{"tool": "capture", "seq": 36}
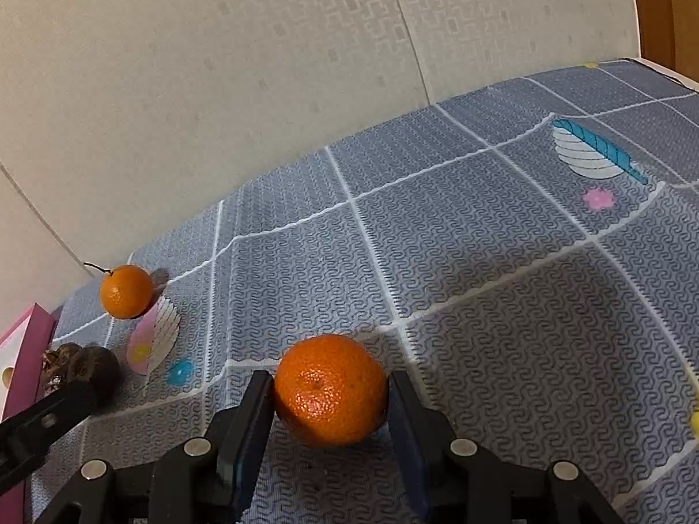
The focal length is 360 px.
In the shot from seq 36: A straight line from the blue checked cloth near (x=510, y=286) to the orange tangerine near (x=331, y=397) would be 9.2 cm long.
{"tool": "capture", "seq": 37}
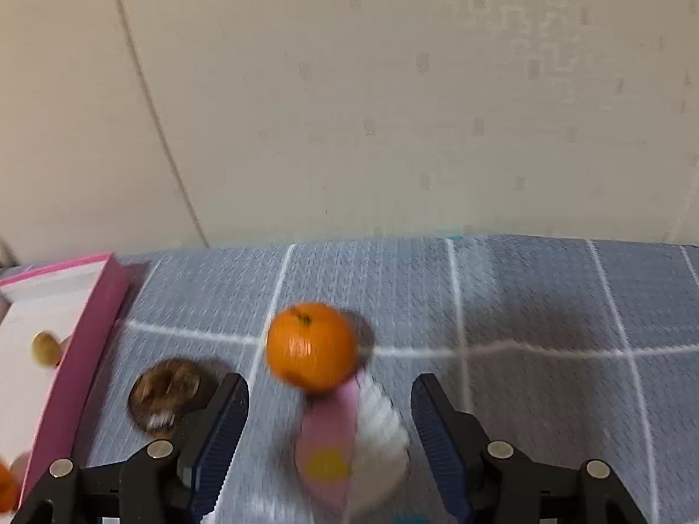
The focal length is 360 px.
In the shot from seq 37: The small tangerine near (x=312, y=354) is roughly 4.3 cm across.
